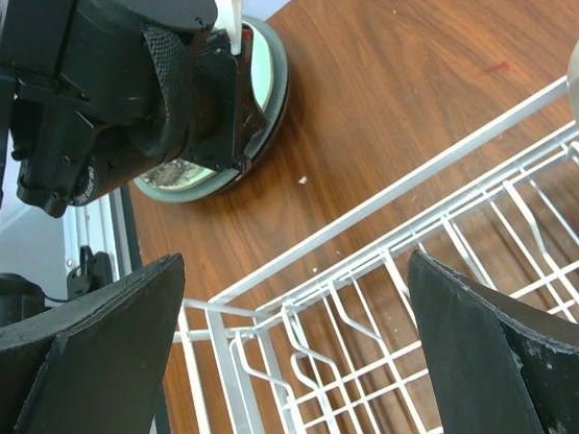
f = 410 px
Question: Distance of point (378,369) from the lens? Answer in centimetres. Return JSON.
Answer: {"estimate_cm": 30.4}

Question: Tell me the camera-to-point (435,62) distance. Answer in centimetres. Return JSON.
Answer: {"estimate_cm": 35.4}

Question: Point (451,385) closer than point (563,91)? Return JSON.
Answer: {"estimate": true}

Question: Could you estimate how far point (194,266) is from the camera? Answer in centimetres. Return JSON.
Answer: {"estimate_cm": 43.1}

